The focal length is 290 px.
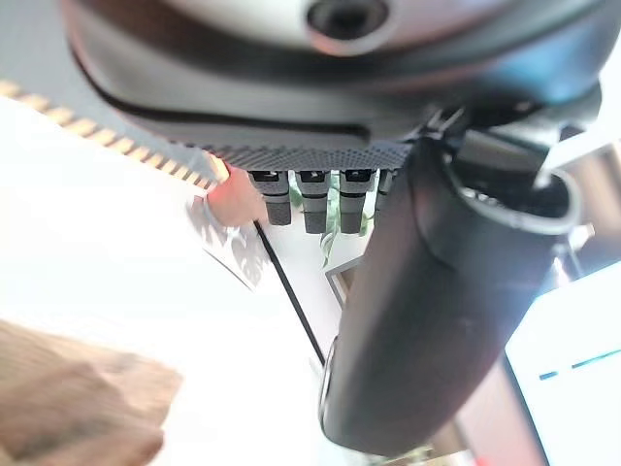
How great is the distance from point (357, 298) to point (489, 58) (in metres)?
0.06

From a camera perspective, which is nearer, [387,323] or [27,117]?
[387,323]

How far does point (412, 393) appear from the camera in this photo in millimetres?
84

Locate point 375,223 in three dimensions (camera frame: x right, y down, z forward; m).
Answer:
(0.013, -0.005, 0.077)

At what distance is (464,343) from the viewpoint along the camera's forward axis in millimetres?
72

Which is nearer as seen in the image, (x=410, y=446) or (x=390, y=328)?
(x=390, y=328)

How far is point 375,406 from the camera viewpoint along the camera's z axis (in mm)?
88

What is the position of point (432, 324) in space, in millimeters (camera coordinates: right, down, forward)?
(25, 19, 70)

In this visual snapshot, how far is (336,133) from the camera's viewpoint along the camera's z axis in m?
0.06

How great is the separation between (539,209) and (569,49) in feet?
0.09

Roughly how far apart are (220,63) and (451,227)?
50 mm

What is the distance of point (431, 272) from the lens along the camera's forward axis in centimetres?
6.2

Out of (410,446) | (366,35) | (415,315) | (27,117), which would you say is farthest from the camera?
(27,117)

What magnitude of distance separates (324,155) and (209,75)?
3.4 centimetres

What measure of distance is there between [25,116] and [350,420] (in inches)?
13.85

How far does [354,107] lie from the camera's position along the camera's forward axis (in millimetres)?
56

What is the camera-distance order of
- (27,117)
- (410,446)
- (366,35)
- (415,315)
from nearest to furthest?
1. (366,35)
2. (415,315)
3. (410,446)
4. (27,117)

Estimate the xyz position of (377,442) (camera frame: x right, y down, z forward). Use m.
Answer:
(0.018, 0.067, 0.100)

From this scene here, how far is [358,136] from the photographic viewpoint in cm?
6.4

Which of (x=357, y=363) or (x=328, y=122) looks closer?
(x=328, y=122)

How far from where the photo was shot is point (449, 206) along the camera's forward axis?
5.5 cm

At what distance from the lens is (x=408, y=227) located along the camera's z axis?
0.06 meters
